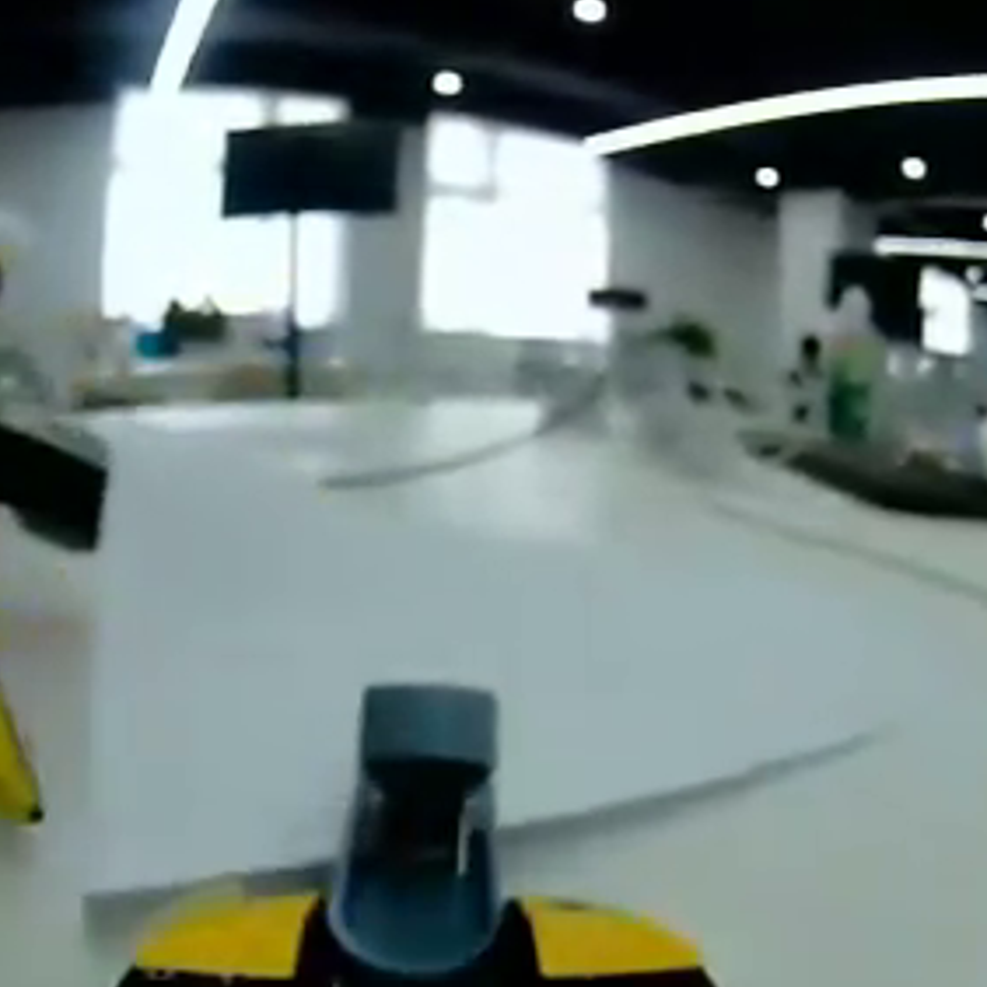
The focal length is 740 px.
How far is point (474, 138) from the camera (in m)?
4.55
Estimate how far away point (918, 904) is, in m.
0.12
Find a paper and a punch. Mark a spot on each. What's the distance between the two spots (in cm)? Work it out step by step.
Paper: at (642, 677), depth ≈ 23.7 cm
Punch: at (421, 817), depth ≈ 12.5 cm
Gap across the image ≈ 7.6 cm
Depth gap = 23.7 − 12.5 = 11.2 cm
Total distance = √(gap across the image² + depth gap²) = √(7.6² + 11.2²) = 13.5 cm
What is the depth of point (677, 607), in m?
0.30
